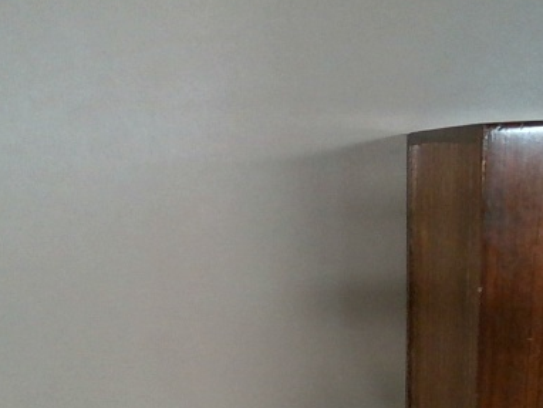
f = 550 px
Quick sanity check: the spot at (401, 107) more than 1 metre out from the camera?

No.

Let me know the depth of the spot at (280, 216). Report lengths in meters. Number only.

0.595

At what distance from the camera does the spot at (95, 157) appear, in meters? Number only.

0.590

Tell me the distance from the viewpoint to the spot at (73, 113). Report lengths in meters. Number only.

0.587

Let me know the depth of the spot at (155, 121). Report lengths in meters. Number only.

0.587

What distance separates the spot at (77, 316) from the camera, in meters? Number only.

0.605

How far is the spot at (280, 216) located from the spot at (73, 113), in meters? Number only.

0.244

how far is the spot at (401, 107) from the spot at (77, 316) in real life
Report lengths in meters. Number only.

0.418

